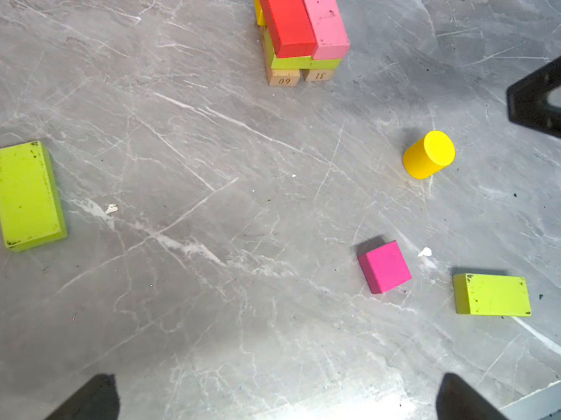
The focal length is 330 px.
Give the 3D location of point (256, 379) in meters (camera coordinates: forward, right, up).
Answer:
(0.226, -0.017, -0.106)

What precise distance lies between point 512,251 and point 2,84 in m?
0.43

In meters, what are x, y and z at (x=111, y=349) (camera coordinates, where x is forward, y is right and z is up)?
(0.209, -0.106, -0.082)

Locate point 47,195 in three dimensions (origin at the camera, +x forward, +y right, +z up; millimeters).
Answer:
(208, -147, 9)

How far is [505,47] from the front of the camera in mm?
383

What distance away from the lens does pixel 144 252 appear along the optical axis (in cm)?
22.8

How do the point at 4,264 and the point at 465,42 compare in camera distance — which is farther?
the point at 465,42

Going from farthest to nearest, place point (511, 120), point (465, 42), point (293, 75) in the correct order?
point (465, 42) > point (293, 75) > point (511, 120)

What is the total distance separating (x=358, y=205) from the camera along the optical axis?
0.28m

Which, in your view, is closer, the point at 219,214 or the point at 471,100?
the point at 219,214

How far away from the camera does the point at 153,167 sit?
0.800ft

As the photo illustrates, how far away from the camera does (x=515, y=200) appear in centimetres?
32.5

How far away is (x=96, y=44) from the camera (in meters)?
0.26

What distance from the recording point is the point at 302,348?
0.782 ft

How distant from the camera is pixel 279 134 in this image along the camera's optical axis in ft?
0.91

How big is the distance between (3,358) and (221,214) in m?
0.15

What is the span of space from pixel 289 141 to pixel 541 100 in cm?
17.4

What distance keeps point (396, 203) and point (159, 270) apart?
198 millimetres

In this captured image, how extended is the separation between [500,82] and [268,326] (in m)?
0.35

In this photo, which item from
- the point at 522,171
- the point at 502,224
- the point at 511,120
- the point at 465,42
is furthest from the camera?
the point at 465,42

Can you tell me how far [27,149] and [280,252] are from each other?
17.9 centimetres

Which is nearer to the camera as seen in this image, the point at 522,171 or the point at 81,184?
the point at 81,184

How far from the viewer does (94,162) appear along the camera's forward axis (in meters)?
0.23
